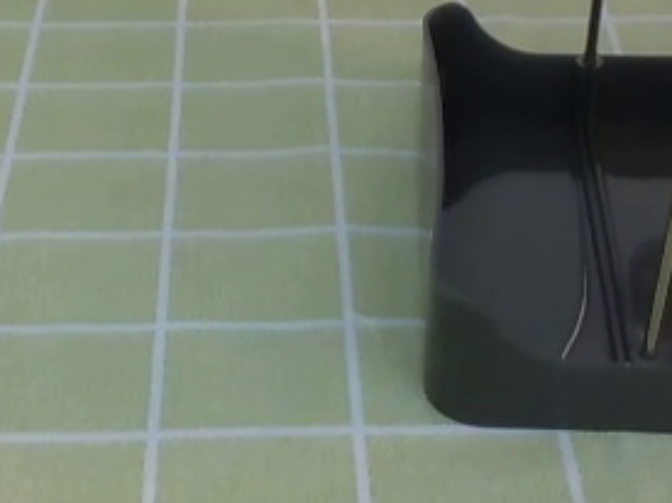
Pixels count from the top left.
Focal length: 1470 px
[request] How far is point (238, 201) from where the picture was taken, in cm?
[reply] Approx. 44.2 cm
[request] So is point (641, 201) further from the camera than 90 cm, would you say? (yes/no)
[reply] No
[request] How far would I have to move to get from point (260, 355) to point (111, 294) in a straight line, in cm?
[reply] Approx. 4.9 cm
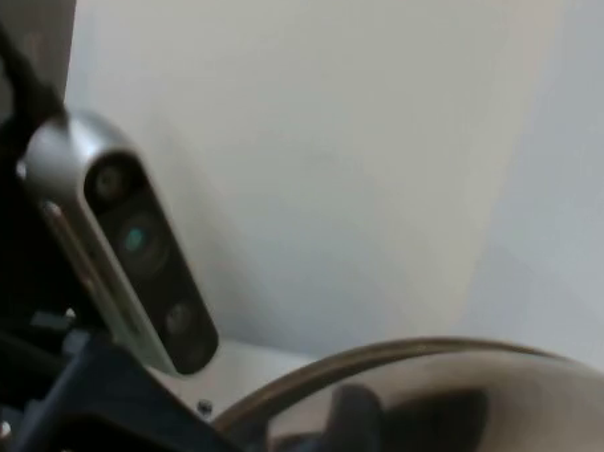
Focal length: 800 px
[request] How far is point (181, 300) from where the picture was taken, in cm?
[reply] Approx. 23.4 cm
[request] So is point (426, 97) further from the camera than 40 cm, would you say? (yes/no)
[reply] Yes
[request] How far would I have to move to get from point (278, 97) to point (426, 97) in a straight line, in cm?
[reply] Approx. 14.6 cm
